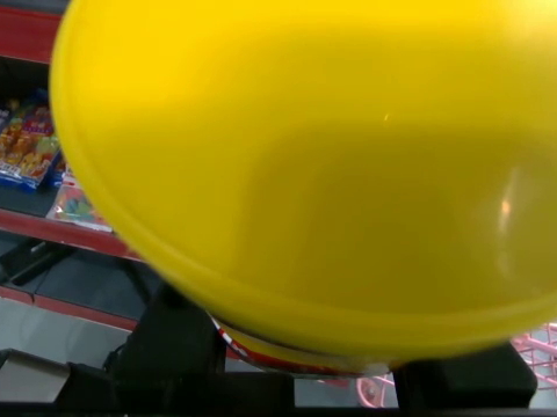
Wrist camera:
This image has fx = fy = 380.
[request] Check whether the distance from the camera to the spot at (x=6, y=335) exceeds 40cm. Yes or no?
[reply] yes
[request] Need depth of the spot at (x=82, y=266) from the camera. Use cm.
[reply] 106.6cm
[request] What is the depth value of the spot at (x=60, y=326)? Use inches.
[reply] 41.4in
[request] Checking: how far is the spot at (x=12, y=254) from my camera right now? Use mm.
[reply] 1037mm
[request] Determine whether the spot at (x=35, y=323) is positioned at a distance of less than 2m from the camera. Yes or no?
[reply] yes
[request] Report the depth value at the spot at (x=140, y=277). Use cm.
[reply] 104.9cm
